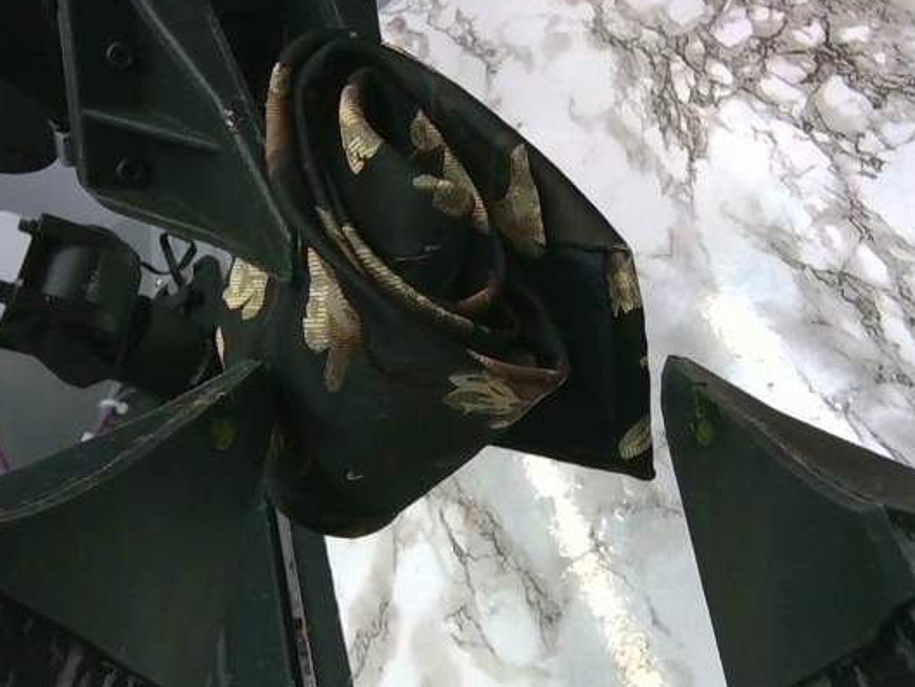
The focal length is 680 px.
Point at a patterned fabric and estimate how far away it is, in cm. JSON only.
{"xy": [459, 315], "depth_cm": 13.1}
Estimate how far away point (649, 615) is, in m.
0.288
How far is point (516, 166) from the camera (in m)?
0.143
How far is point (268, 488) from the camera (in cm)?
15.0
